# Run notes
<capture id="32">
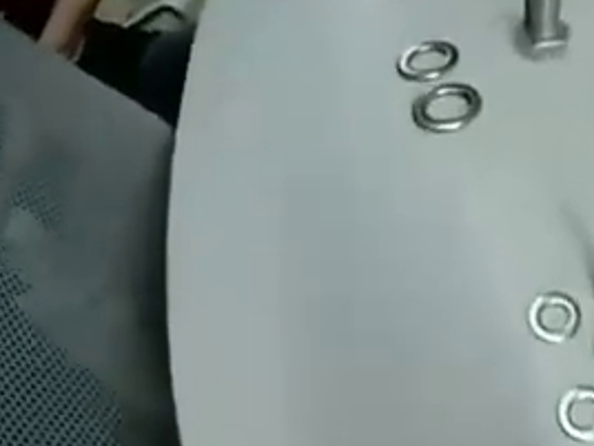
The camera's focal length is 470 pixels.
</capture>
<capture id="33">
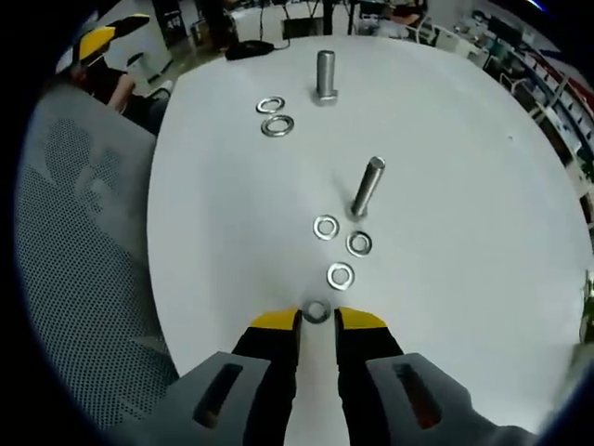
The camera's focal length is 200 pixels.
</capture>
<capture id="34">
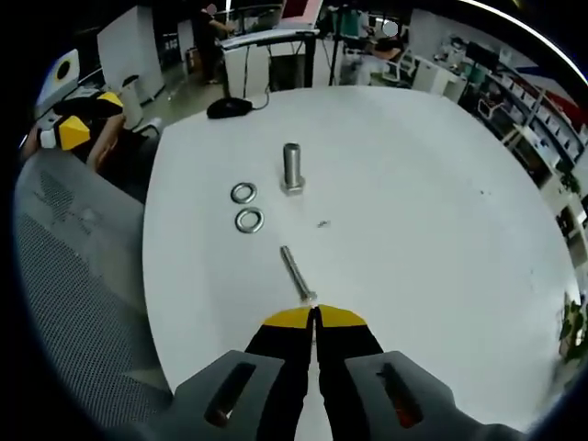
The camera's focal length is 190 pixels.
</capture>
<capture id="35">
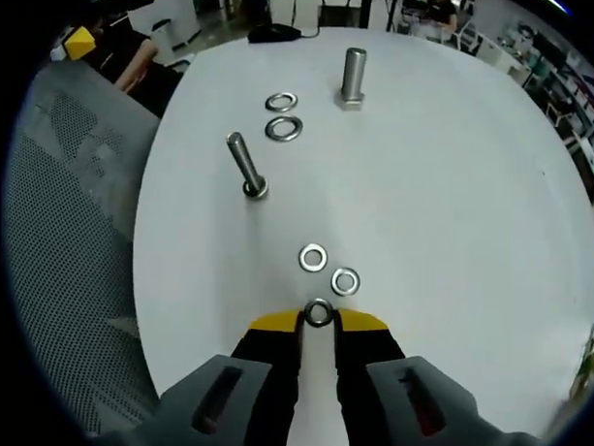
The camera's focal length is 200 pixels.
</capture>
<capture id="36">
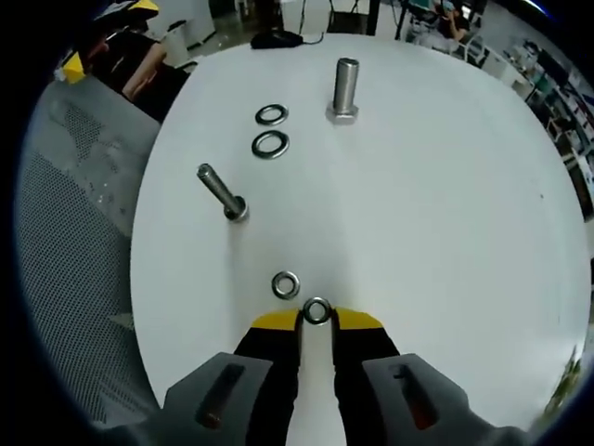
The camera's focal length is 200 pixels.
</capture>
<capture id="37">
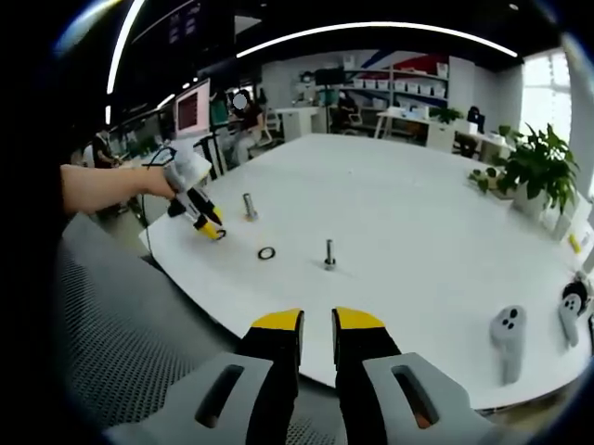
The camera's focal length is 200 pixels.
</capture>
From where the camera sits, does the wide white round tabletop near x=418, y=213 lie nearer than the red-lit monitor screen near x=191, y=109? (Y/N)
Y

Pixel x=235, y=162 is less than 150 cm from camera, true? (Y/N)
N

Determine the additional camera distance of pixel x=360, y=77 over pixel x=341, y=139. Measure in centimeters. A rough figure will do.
310 cm

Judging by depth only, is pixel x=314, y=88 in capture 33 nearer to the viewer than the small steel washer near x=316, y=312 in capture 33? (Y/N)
N

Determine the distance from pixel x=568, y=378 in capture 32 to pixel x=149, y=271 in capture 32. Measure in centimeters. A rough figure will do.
23 cm

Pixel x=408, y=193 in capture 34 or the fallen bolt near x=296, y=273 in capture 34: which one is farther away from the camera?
Pixel x=408, y=193 in capture 34

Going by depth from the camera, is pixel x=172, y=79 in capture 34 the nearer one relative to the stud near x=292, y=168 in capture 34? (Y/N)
N

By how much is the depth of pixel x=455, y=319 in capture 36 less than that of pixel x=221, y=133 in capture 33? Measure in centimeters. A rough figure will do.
8 cm

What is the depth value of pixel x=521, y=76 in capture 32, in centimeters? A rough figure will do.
22 cm

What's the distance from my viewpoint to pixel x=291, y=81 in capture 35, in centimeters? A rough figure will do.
21 cm

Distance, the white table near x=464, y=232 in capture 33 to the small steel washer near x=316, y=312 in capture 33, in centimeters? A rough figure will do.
15 cm

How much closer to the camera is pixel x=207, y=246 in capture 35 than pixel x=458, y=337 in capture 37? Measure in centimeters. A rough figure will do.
4 cm

